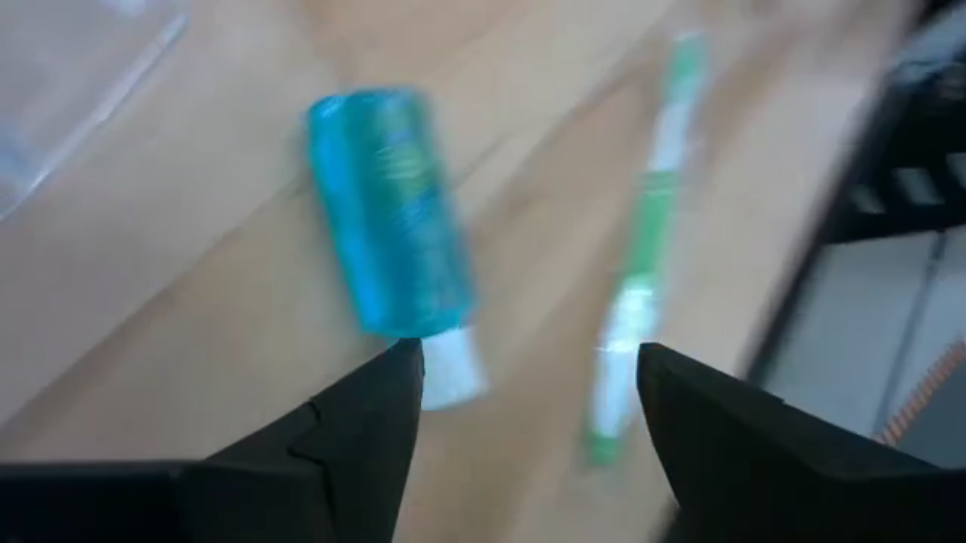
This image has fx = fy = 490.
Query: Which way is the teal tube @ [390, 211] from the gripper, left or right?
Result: left
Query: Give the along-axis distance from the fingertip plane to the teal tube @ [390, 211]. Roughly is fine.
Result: around 3 centimetres
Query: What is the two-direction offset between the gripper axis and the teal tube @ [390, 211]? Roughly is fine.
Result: left by 4 centimetres / up by 3 centimetres
